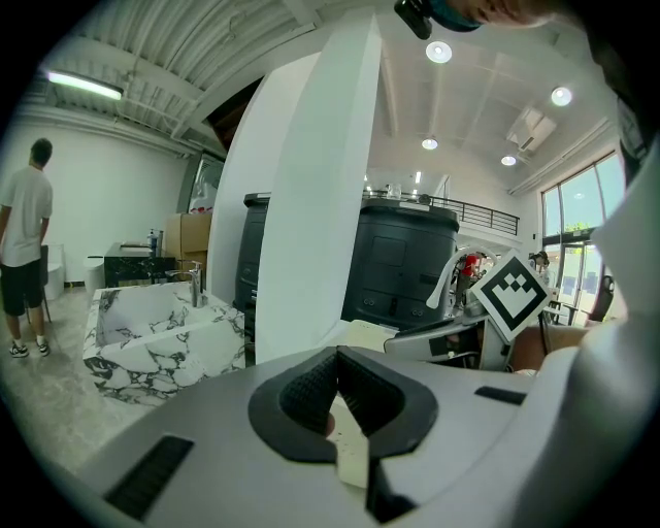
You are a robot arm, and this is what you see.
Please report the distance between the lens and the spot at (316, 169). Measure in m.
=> 0.366 metres, roughly.
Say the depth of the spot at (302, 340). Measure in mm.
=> 410 millimetres or so.
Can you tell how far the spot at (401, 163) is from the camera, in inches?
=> 190.6 inches, roughly.
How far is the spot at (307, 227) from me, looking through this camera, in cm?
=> About 38.3 centimetres from the camera.
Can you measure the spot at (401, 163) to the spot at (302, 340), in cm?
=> About 652.4 centimetres apart.
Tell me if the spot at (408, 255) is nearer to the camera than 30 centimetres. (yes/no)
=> No.
